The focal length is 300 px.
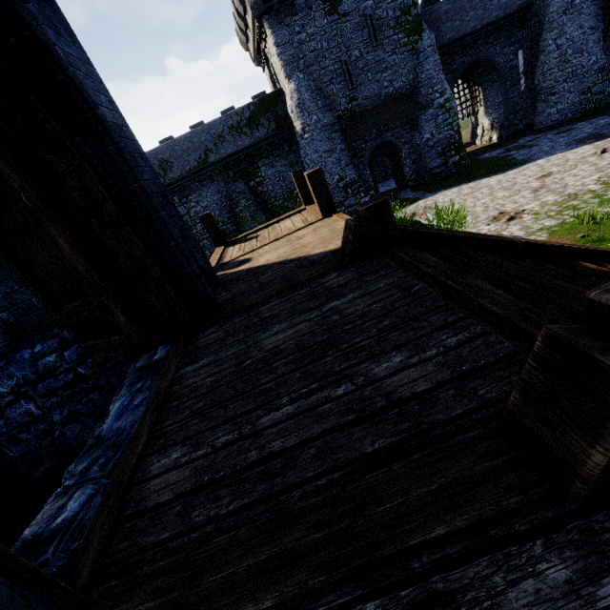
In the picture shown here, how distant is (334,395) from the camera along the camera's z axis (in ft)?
6.45

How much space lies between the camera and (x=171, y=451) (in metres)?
2.13

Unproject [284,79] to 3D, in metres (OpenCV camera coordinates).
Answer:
(-1.41, -15.53, 21.02)

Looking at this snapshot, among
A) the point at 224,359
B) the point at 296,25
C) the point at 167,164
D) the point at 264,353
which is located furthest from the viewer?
the point at 167,164

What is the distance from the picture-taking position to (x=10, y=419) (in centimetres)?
450

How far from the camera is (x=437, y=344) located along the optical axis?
1.98m

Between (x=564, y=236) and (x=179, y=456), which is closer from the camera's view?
(x=179, y=456)

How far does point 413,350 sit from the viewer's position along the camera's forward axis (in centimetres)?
203

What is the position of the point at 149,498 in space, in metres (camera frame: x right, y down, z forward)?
(-0.94, 1.17, 1.85)

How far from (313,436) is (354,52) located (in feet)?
85.2

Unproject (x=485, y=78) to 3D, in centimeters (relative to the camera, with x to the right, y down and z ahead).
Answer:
(1579, -1978, 2666)

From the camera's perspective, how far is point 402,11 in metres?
20.0

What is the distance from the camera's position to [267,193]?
85.7ft

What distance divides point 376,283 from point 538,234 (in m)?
10.5

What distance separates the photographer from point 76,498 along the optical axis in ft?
6.86

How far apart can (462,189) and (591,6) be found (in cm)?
1697

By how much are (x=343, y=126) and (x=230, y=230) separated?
40.4ft

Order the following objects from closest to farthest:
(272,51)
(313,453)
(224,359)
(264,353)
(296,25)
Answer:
(313,453), (264,353), (224,359), (296,25), (272,51)

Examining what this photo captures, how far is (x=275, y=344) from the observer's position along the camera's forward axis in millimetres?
2814

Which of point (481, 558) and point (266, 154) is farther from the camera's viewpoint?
point (266, 154)

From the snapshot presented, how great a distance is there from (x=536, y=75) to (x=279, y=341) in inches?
1351

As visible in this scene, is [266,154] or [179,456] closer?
[179,456]

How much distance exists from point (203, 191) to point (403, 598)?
27.9 m
